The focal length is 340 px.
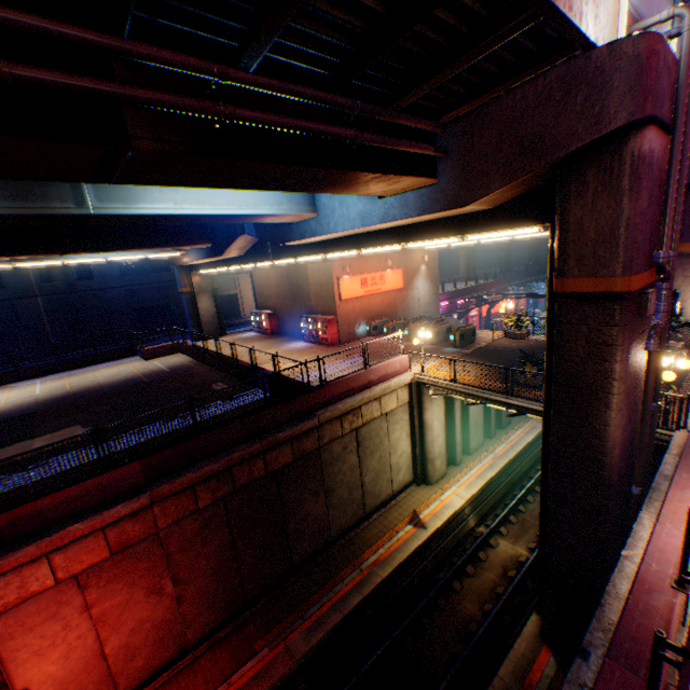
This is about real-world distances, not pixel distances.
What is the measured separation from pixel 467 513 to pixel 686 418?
1015 cm

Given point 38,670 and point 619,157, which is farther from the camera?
point 38,670

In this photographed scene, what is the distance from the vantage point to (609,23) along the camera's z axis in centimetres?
660

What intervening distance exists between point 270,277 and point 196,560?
23.1m

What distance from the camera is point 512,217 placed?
9320mm

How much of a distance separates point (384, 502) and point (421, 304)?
59.2 feet

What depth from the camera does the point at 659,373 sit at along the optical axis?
909cm

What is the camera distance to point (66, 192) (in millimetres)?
8492

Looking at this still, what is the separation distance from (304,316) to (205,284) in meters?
11.2

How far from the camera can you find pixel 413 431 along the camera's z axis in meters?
17.8

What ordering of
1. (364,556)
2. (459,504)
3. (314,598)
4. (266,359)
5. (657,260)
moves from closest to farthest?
1. (657,260)
2. (314,598)
3. (364,556)
4. (459,504)
5. (266,359)

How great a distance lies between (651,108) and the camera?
20.3 ft

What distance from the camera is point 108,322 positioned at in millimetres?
36531

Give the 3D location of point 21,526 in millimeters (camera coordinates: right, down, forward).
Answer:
(-7909, 4435, 8422)

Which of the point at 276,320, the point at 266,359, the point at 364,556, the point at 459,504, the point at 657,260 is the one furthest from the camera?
the point at 276,320

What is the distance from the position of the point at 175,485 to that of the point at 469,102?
41.9 ft

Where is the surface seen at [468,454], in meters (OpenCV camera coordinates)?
(7.40, 6.56, 20.69)

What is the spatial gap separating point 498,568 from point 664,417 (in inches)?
354

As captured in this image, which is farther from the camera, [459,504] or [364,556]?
[459,504]

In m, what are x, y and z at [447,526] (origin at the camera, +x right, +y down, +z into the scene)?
(4.85, 8.56, 16.25)

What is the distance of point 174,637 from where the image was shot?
36.3 ft

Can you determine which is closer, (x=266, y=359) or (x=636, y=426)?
(x=636, y=426)

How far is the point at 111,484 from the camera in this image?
377 inches
